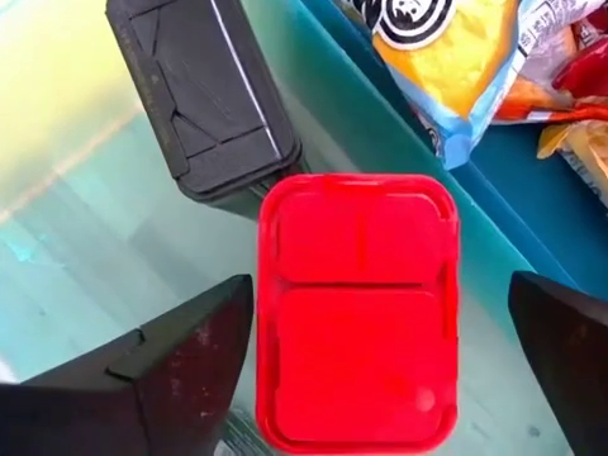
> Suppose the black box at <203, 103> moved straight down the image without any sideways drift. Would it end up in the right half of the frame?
no
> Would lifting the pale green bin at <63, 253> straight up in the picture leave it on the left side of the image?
yes
